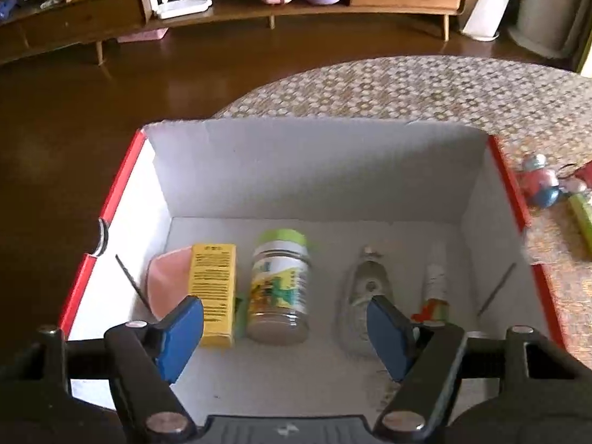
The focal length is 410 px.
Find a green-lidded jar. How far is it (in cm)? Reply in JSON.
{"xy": [279, 285], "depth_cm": 27.6}
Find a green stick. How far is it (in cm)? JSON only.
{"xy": [585, 226], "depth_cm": 33.5}
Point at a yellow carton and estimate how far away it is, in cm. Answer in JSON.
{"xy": [212, 290], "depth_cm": 26.5}
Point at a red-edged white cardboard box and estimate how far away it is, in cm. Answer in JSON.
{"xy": [316, 156], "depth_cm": 31.4}
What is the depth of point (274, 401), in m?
0.262
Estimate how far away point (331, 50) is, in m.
1.569
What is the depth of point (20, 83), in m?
1.602
